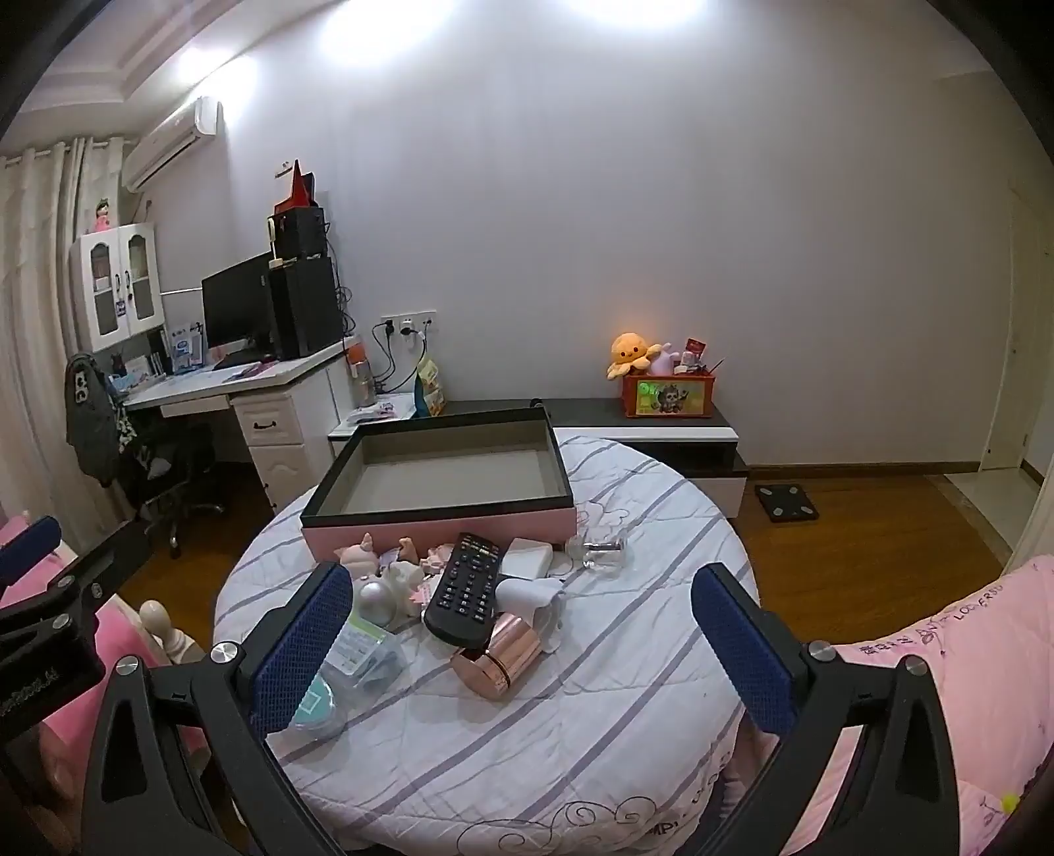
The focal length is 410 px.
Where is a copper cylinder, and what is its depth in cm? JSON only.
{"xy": [488, 673], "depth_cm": 23.9}
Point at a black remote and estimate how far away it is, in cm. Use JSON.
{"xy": [459, 616], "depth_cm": 25.7}
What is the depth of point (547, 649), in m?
0.286
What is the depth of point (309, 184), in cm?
118.5
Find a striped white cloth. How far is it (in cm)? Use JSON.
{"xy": [609, 744], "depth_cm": 20.9}
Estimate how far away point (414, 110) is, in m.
1.162
